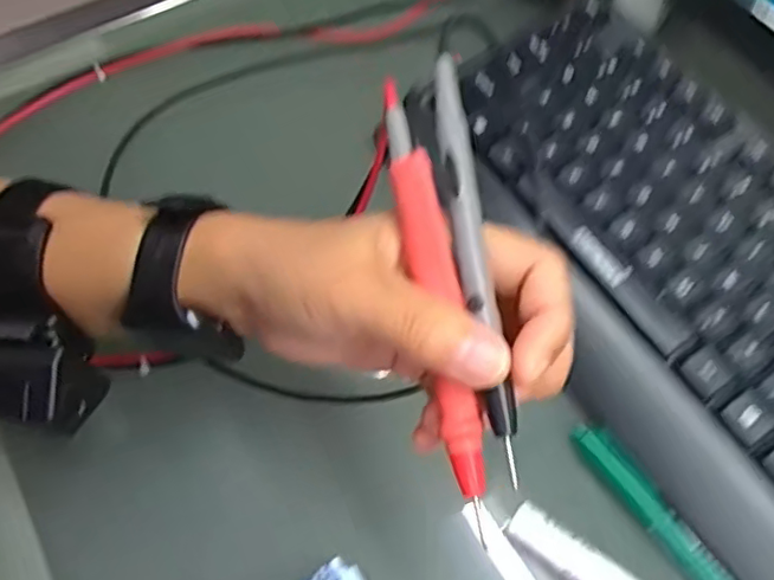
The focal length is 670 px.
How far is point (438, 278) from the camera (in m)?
0.212
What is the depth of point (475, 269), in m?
0.213
